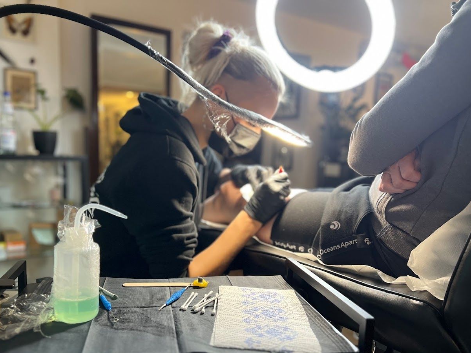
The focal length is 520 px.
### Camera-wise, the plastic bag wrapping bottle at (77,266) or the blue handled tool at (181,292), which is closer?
The plastic bag wrapping bottle

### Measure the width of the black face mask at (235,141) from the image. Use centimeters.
About 17.1 centimeters

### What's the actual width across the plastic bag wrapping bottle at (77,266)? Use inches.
About 2.8 inches

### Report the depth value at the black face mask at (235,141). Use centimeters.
About 136.8 centimeters

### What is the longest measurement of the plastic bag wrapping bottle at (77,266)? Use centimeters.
About 18.7 centimeters

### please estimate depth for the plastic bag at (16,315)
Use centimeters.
About 83.5 centimeters

